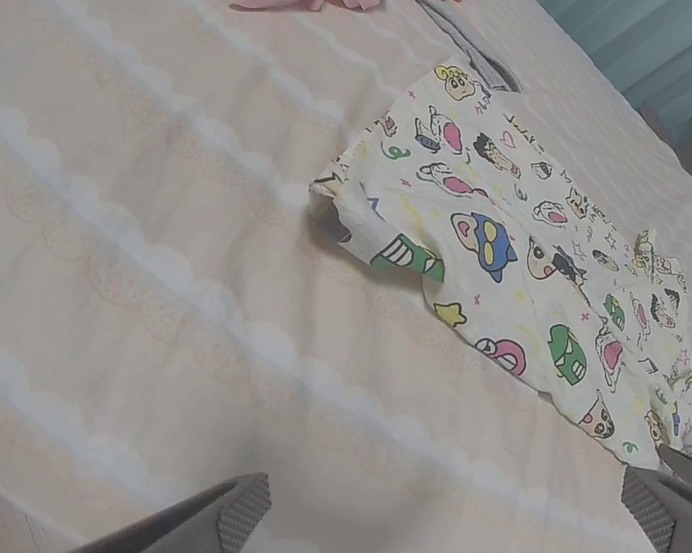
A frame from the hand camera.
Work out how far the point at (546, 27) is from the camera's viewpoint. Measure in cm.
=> 80.0 centimeters.
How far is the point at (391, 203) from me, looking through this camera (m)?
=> 0.205 meters.
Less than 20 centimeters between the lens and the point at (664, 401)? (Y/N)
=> N.
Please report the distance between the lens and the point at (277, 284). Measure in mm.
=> 189 millimeters.
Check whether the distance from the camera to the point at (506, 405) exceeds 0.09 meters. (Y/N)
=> Y.
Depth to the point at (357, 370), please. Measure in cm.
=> 18.9 centimeters.
